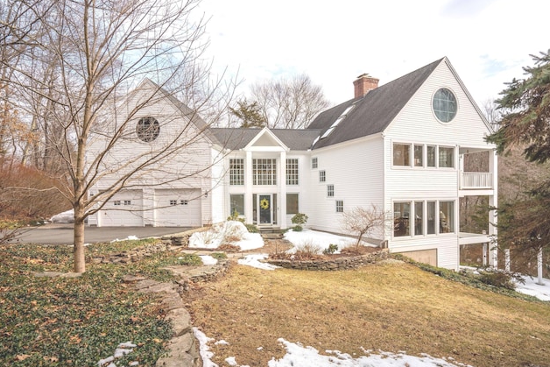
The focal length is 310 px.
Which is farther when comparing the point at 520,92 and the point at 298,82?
the point at 298,82

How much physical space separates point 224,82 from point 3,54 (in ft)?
10.6

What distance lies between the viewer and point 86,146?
5.76 meters

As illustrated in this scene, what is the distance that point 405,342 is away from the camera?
5.10m

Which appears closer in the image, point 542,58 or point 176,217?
point 542,58

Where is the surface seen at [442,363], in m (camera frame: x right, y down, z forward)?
(2.40, 2.57, 4.44)

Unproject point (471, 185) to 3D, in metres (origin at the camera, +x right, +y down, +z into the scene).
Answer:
(9.96, 0.09, 15.71)

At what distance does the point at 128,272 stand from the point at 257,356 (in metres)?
3.74

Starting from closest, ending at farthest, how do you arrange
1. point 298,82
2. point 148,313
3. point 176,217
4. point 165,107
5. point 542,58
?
1. point 148,313
2. point 542,58
3. point 165,107
4. point 176,217
5. point 298,82

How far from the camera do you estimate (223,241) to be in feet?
42.4

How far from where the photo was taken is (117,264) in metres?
7.97

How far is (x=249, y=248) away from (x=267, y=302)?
6672 millimetres

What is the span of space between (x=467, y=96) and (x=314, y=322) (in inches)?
573

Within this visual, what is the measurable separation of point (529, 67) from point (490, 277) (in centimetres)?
966

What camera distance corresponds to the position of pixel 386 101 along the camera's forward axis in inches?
614

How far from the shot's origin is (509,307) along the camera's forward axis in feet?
29.2

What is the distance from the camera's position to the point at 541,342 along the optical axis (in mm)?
6287

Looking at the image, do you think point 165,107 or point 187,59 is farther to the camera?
point 165,107

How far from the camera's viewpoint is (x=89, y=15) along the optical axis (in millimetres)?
5133

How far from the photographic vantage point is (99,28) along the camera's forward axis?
5.14 metres

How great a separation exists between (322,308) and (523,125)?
15.4ft

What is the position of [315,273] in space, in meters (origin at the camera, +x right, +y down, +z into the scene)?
(1.30, 2.89, 9.93)

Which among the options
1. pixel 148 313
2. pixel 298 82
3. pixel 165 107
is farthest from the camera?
pixel 298 82
